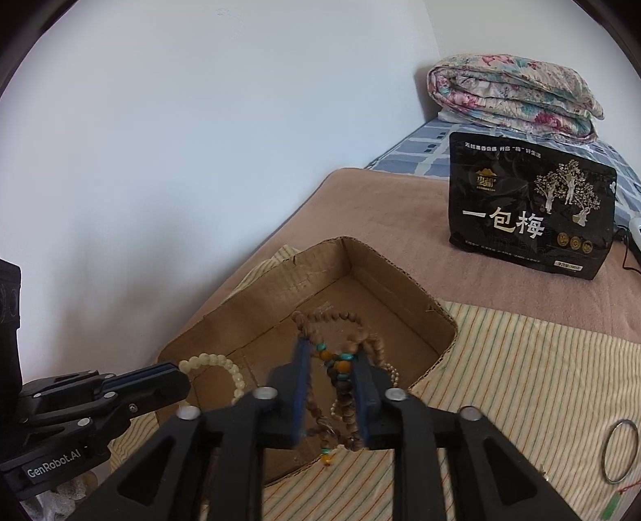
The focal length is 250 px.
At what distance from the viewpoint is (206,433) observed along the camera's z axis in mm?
58

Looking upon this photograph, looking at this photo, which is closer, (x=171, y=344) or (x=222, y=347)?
(x=171, y=344)

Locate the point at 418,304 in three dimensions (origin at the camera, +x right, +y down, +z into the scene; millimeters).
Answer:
(83, 36, 200)

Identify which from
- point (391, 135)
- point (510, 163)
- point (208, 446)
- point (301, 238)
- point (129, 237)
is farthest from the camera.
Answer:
point (391, 135)

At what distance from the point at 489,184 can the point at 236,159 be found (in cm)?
36.6

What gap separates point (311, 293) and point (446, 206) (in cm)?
26.6

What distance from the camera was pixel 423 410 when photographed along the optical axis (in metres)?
0.065

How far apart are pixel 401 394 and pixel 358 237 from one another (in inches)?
12.27

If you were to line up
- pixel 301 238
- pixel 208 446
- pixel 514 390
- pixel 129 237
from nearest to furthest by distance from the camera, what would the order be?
pixel 208 446
pixel 514 390
pixel 129 237
pixel 301 238

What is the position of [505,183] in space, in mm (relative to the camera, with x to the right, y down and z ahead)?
(213, -94, 224)

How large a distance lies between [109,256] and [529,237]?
539 millimetres

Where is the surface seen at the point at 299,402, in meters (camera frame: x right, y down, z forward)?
(-0.007, 0.046, 0.072)

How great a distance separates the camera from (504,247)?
25.2 cm

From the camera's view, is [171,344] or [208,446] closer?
[208,446]

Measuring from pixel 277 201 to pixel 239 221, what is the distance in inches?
3.36

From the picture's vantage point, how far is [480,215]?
0.835ft

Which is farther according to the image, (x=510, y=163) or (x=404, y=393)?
(x=510, y=163)

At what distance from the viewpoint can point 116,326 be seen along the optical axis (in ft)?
0.887

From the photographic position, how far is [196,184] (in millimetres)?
331

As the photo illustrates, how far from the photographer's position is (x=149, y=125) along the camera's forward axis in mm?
247

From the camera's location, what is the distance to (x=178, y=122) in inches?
10.92

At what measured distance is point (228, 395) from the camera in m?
0.228

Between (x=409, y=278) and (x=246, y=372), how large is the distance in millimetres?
191
